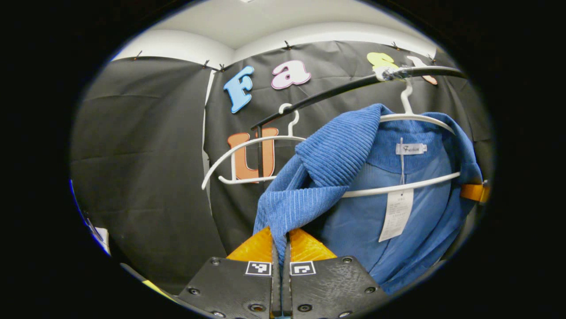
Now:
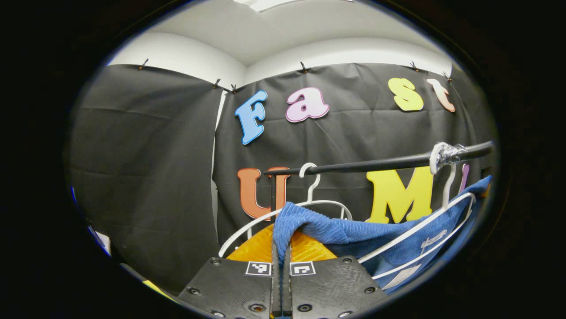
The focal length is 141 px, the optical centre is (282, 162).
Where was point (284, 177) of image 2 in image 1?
[272, 138]
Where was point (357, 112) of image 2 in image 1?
[337, 78]
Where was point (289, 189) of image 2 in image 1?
[277, 148]
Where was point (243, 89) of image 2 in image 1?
[231, 67]
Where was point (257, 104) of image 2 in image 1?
[245, 77]
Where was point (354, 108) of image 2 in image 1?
[335, 75]
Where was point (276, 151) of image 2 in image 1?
[263, 115]
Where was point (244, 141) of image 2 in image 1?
[233, 110]
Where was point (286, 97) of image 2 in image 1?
[272, 69]
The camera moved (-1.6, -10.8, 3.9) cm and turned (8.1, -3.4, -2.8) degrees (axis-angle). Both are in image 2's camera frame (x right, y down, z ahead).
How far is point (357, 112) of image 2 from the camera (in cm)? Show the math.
Match in image 1: (337, 78)
Lens distortion: too large to triangulate
Depth ≈ 51.0 cm
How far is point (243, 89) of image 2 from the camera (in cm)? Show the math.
Match in image 1: (231, 67)
Lens distortion: too large to triangulate
Depth ≈ 80.1 cm
